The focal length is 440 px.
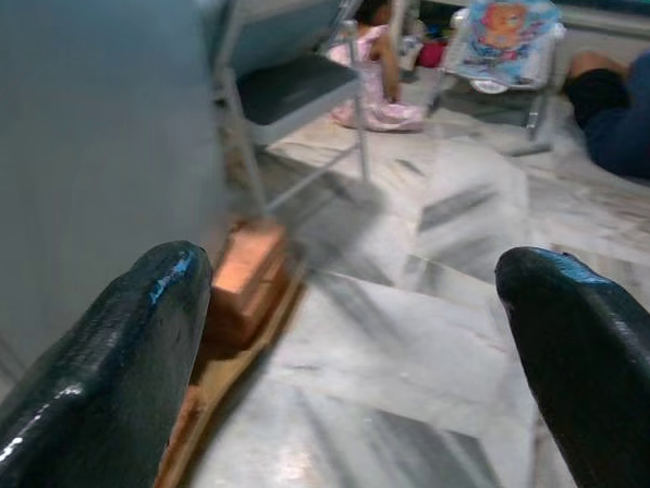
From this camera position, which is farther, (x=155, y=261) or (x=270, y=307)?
(x=270, y=307)

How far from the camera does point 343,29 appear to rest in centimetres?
106.0

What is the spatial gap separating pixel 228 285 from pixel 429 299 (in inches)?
19.72

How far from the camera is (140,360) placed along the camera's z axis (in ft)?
0.21

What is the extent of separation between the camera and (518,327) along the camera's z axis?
3.66 inches

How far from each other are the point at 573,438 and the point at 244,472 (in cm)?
81.7

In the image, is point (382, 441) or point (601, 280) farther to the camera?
point (382, 441)

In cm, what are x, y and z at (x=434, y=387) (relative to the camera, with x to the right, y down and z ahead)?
(22.7, 29.5, 90.9)

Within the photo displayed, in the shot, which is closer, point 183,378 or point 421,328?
point 183,378

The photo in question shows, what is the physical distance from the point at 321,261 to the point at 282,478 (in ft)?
1.69

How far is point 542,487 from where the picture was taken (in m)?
0.80

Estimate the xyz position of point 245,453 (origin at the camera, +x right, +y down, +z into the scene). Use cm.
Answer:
(-14.4, 37.9, 80.1)

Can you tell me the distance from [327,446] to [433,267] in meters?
0.53

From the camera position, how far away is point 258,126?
34.03 inches

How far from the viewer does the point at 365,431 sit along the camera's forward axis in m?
0.84

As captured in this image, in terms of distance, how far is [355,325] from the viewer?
1002 millimetres

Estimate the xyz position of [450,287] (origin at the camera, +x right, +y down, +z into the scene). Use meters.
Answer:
(0.312, 0.107, 1.095)

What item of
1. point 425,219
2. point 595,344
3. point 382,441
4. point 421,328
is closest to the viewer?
point 595,344

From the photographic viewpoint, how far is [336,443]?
0.83m

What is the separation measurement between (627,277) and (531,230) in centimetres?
26.6

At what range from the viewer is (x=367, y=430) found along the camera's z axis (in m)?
0.84

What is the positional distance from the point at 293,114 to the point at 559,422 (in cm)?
88.4

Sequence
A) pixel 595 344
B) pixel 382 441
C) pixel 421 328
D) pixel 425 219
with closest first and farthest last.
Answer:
pixel 595 344 < pixel 382 441 < pixel 421 328 < pixel 425 219
